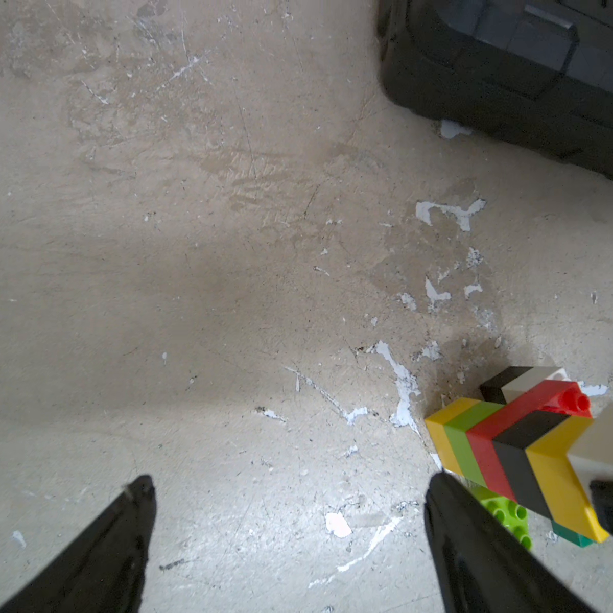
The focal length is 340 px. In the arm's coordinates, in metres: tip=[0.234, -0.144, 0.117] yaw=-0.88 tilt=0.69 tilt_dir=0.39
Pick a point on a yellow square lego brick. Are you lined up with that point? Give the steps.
Yellow square lego brick: pixel (566, 499)
Spot straight below the gripper: (255, 430)
Offset right in the picture: about 0.109 m
Offset up in the picture: about -0.015 m
Picture right, in the arm's axes = (cos(yaw), sin(yaw)) = (cos(-0.88), sin(-0.88)) = (0.637, -0.771)
Picture up, in the arm's axes = (-sin(yaw), cos(yaw)) = (0.771, 0.637)
Move = offset right * picture right + offset up * picture up = 0.109 * (0.637, -0.771) + (-0.015) * (0.771, 0.637) = (0.058, -0.094) m
New position = tip + move = (0.234, -0.144) + (0.058, -0.094) = (0.292, -0.238) m
Distance to move = sqrt(0.058^2 + (-0.094)^2) = 0.110 m
Lined up (within 0.02 m)? 0.110 >= 0.02, so no
